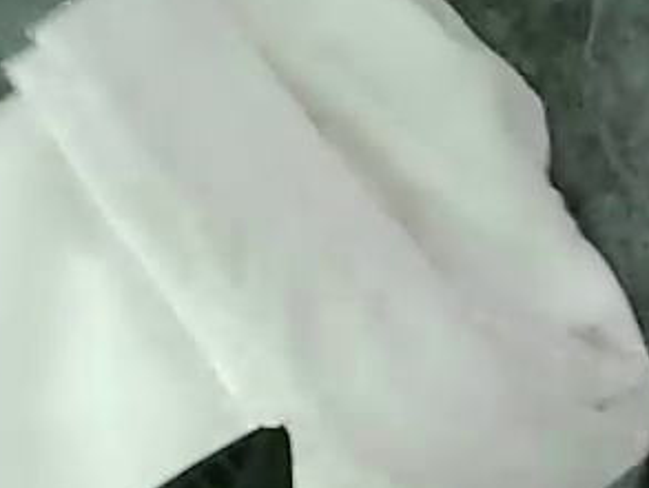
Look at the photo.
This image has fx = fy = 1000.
1. Find the distance between pixel (x=297, y=387) and the white shirt seen at (x=313, y=267). [centimeters]
Approx. 2.1cm.
2. The white shirt seen at (x=313, y=267) — depth (centimeters)?
Approx. 17.1cm.
3. From the camera's point of view, is pixel (x=439, y=105) more than 10cm away? True or false?
True.
4. How much distance lies between pixel (x=151, y=451) and pixel (x=439, y=105), point to point (centimeters)?
Approx. 8.3cm.
